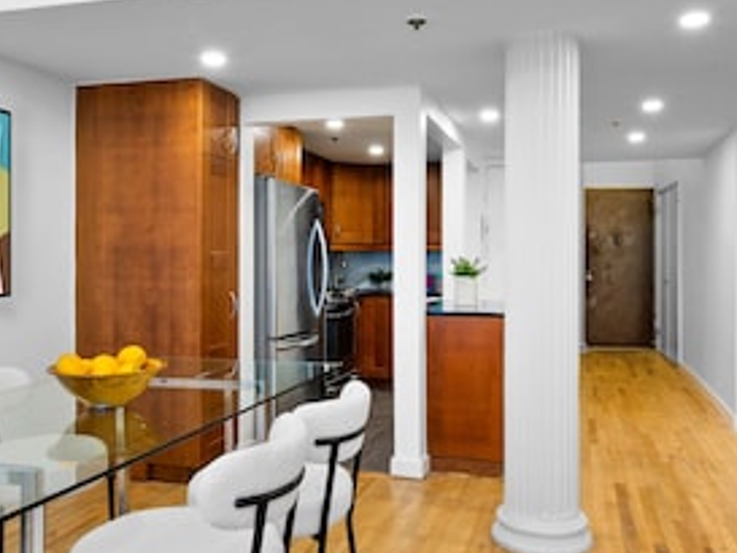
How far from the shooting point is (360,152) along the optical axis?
258 inches

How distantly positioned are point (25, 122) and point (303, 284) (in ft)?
6.89

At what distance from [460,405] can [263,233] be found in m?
1.65

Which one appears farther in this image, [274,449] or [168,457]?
[168,457]

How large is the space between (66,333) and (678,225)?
632 cm

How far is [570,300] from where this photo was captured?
10.5 ft

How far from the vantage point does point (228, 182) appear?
4.41m

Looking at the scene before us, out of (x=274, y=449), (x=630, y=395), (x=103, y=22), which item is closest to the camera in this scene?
(x=274, y=449)

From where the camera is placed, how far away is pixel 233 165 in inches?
177

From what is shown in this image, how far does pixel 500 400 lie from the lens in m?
4.32

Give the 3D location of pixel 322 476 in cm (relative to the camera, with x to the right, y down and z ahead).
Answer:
(-16, 67, 251)

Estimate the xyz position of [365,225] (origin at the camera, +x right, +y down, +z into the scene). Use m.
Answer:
(-0.03, -0.52, 7.30)

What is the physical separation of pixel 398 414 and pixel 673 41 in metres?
2.40

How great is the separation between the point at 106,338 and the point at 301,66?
187 centimetres

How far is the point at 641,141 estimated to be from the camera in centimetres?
614

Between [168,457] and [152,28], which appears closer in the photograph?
[152,28]

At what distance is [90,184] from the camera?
13.8 ft

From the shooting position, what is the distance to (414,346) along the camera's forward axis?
4190mm

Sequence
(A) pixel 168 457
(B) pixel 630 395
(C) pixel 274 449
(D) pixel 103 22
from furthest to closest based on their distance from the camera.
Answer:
(B) pixel 630 395, (A) pixel 168 457, (D) pixel 103 22, (C) pixel 274 449

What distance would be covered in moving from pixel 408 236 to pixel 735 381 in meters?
2.81

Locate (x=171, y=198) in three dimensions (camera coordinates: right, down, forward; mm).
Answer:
(-1100, -442, 4101)

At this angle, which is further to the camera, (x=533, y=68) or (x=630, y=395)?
(x=630, y=395)

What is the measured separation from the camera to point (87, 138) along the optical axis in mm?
4216
